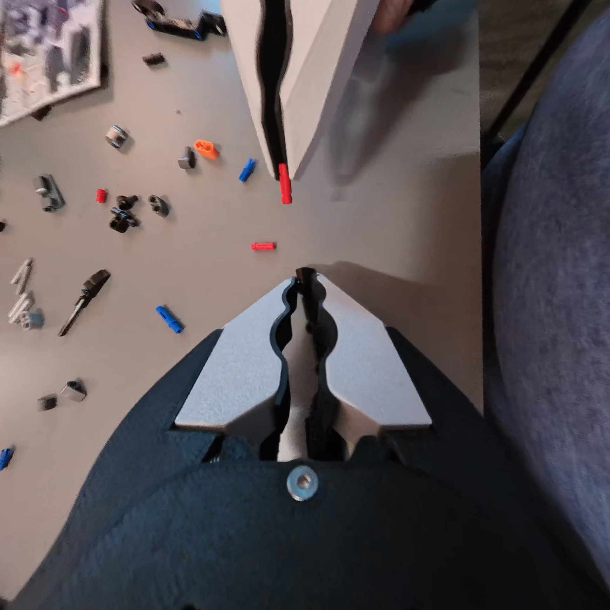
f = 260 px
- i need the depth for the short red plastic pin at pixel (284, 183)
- 4.2 inches
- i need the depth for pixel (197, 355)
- 3.3 inches
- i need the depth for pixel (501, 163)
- 6.2 inches
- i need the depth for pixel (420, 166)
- 6.2 inches
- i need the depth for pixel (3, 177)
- 8.9 inches
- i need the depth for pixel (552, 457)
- 4.3 inches
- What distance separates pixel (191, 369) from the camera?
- 3.1 inches
